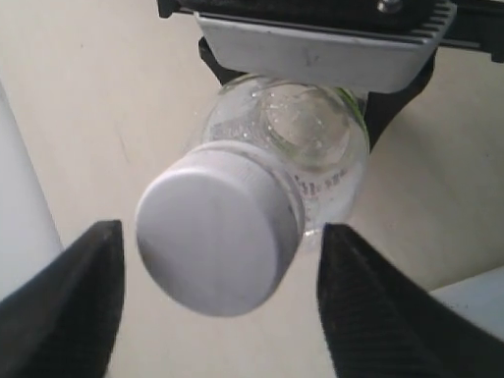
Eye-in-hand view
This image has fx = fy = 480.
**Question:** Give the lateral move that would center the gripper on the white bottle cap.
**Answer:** 0.2 centimeters to the left

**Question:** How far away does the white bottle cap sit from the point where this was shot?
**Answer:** 11.5 centimeters

